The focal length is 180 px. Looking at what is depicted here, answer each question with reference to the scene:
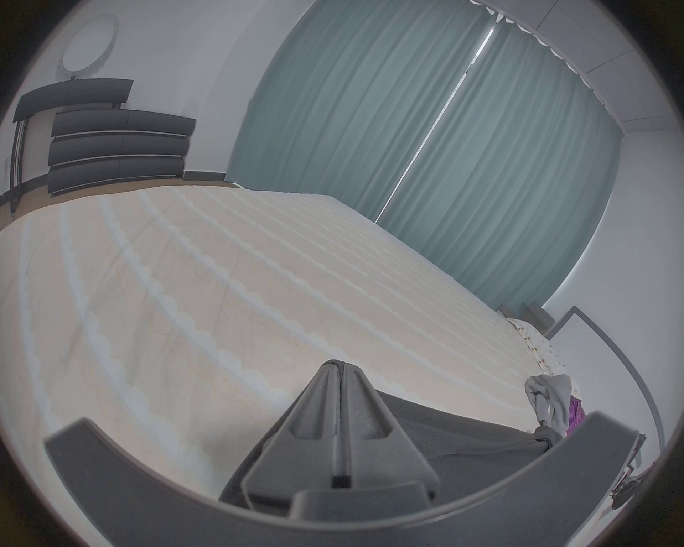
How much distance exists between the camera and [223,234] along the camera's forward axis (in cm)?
26.9

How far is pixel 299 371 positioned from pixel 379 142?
57.91 inches

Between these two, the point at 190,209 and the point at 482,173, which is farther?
the point at 482,173

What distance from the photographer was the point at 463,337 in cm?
41.0

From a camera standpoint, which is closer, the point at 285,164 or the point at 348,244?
the point at 348,244

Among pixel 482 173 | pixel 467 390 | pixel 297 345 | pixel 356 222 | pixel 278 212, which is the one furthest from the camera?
pixel 482 173

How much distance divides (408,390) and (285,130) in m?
1.886

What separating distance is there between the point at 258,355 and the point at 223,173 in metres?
2.286

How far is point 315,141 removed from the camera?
1.298 metres

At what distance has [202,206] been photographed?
0.993 feet

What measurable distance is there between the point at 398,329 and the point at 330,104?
1.674 metres

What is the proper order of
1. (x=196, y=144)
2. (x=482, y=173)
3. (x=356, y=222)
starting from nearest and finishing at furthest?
(x=356, y=222) < (x=482, y=173) < (x=196, y=144)

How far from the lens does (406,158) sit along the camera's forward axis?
113.7 centimetres

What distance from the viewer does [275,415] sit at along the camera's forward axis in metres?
0.119

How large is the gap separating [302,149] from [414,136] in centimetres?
88.4

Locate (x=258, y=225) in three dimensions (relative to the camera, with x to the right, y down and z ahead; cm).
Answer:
(-16.9, -9.6, 34.9)

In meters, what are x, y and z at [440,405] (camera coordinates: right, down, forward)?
(0.135, 0.180, 0.199)

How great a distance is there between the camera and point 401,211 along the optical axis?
1278 mm

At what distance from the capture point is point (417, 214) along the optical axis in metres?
1.248

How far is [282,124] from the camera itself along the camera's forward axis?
132.0 centimetres

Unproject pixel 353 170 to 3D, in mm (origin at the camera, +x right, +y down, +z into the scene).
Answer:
(89, -775, 1285)

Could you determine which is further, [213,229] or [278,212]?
[278,212]

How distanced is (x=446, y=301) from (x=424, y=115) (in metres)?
1.285
